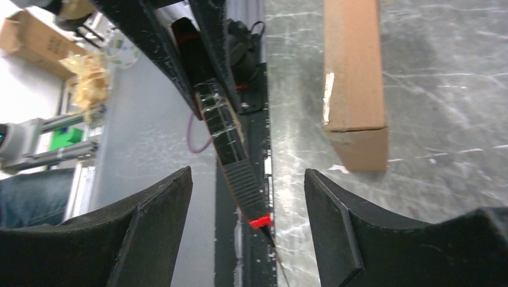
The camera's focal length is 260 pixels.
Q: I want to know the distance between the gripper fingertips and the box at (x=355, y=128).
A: Looks like 6.1in.
